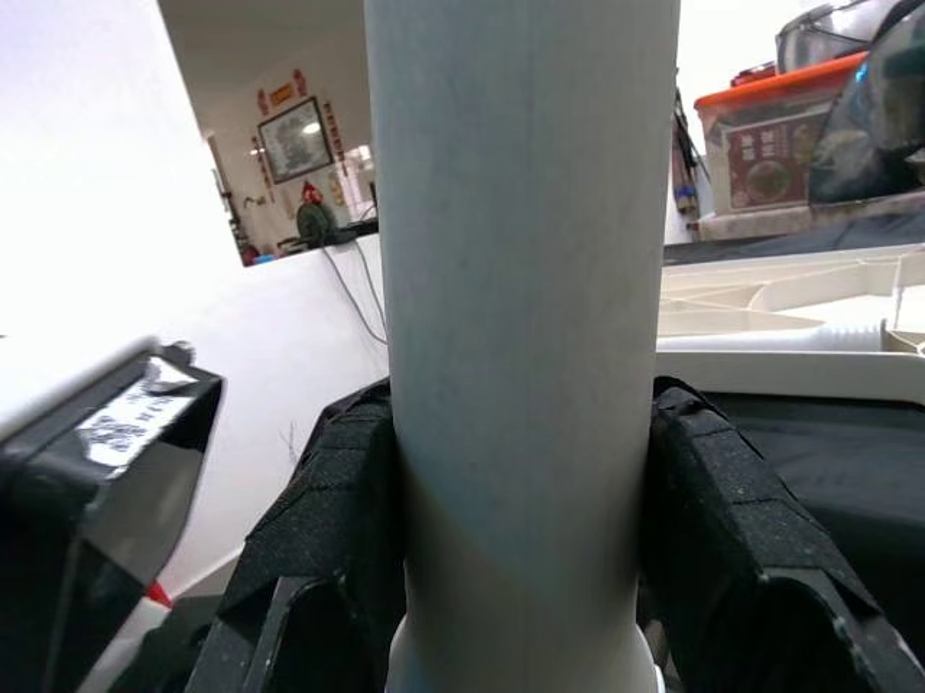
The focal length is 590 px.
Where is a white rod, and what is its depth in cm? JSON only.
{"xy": [522, 111], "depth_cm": 5.9}
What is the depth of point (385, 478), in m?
0.078
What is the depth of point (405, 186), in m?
0.066
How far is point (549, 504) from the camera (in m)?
0.070
